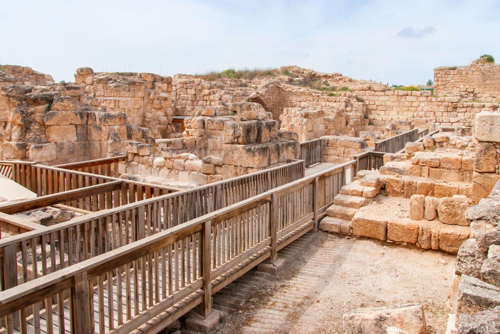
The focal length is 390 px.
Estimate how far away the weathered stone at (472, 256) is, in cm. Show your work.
Endpoints: (474, 238), (467, 275)
Actual span ≈ 28.5 cm
Apparent span = √((474 − 467)² + (275 − 238)²) = 38 px
Depth = focal length × actual span ÷ apparent span = 390 × 28.5 ÷ 38 = 292.5 cm
